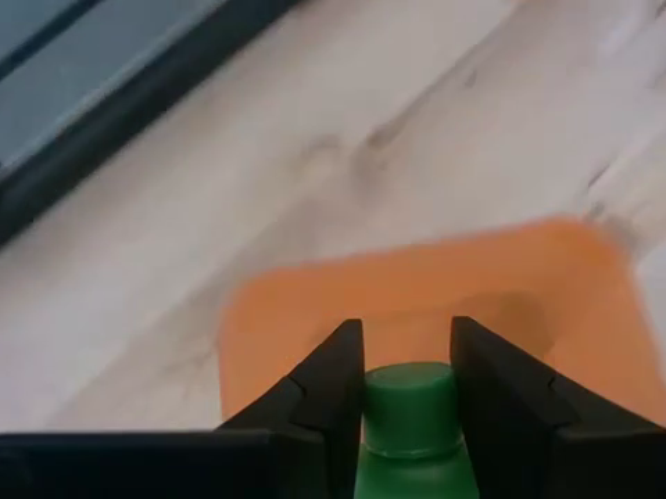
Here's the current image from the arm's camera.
1. For this image, is the orange bin at (436, 312) less than 40cm away from the camera?
yes
2. Could you estimate how far the spot at (562, 209) is from the camera? (Unit: centimeters)
19.8cm
3. Which lies at the greater depth: the spot at (301, 205) or the spot at (525, 417)?
the spot at (301, 205)
4. What is the true 3D distance from the orange bin at (436, 312) to the spot at (379, 237)? (Unit: centimeters)
4.4cm
5. Give an estimate of the distance between the spot at (120, 252) and the spot at (301, 205). (Unit: centimeters)
9.9cm
